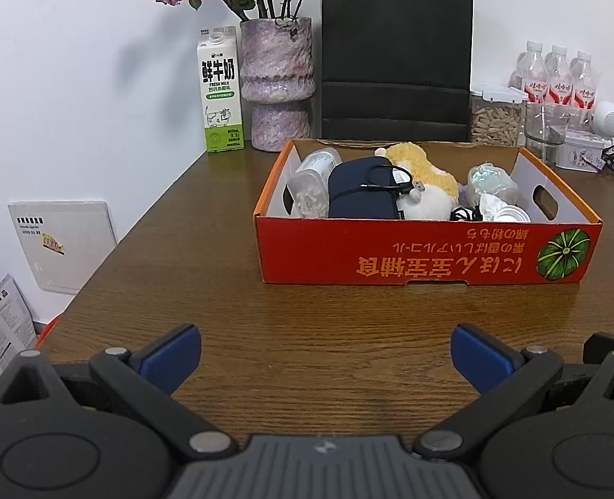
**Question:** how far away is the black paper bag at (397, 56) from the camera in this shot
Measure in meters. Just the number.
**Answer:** 0.580

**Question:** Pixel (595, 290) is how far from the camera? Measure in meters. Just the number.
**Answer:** 0.321

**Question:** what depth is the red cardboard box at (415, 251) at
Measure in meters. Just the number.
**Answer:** 0.329

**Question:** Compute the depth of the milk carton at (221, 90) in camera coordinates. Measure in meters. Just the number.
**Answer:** 0.659

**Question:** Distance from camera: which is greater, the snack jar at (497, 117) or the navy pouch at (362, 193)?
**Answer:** snack jar

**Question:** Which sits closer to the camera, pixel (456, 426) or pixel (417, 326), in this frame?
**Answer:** pixel (456, 426)

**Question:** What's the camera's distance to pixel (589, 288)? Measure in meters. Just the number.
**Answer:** 0.326

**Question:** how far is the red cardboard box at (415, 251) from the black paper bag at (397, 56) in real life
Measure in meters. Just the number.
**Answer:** 0.409

